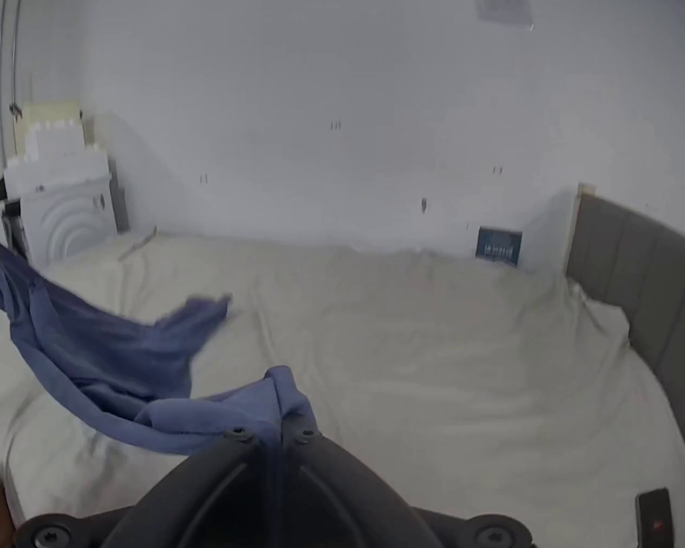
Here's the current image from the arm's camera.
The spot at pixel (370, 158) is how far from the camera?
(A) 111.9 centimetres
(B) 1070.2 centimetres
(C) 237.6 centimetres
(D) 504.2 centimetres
(A)
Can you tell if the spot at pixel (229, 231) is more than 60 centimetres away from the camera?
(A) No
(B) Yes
(B)
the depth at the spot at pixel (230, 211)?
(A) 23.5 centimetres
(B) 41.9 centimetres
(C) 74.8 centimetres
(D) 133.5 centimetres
(D)
